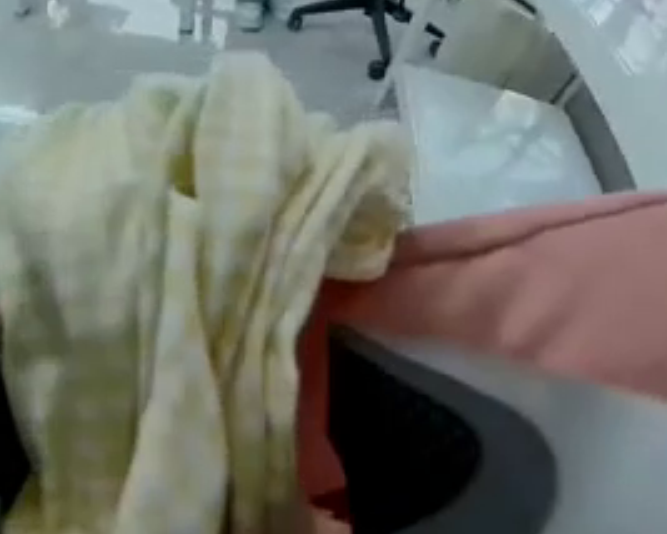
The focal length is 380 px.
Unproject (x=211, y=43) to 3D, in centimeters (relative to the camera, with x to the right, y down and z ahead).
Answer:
(-36.3, -71.9, 103.1)

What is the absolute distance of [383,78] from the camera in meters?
1.23

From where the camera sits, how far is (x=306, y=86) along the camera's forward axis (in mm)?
1104

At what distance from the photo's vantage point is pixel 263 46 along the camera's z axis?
1.10m

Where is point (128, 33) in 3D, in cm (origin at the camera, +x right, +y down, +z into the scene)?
(-63.5, -75.0, 93.2)

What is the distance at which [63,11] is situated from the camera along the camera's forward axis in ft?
2.84

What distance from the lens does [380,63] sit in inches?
47.52

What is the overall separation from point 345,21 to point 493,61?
581mm

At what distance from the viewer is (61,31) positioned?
841mm

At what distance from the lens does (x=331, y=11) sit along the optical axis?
1207mm

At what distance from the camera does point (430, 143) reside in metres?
0.92

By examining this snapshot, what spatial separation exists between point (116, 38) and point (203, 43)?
11.93 inches

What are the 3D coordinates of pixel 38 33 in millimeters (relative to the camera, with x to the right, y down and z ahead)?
(-942, -742, 807)

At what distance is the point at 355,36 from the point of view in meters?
1.29
